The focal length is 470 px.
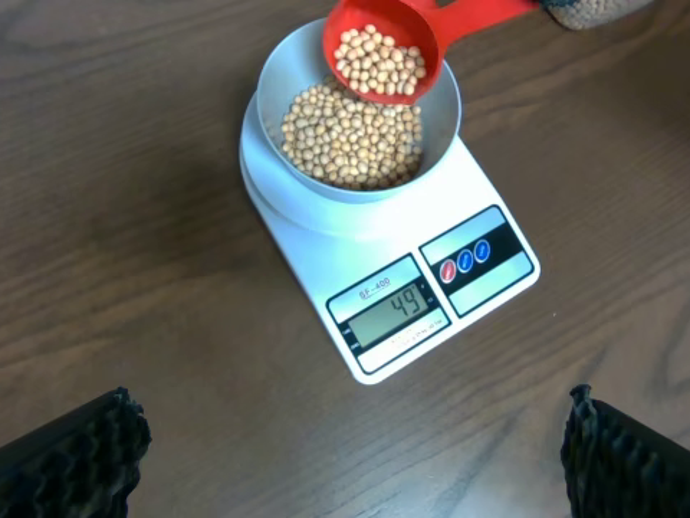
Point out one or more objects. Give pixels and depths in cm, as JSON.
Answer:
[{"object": "bowl", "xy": [272, 87], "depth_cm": 28.3}, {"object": "scale", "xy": [325, 252], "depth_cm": 30.9}]

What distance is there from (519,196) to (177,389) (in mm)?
281

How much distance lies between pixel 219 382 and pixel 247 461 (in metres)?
0.05

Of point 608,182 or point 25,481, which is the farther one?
point 608,182

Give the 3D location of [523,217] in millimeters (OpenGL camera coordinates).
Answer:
(136, 31, -351)

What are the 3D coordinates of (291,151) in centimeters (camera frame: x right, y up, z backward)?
(-3.4, 6.8, -30.0)

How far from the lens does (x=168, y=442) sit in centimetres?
29.4

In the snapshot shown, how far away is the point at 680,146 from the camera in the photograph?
0.38m

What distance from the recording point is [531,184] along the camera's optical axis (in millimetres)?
359

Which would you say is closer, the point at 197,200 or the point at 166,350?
the point at 166,350

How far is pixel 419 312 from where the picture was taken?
0.31 m

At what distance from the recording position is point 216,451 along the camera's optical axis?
0.29m

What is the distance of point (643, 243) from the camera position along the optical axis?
1.156 feet

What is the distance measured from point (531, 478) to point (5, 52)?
1.601 ft

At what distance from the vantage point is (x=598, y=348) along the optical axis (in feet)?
1.08

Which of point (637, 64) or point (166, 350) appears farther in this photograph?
point (637, 64)

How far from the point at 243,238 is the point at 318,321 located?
0.08 meters

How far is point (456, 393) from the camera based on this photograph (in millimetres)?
314
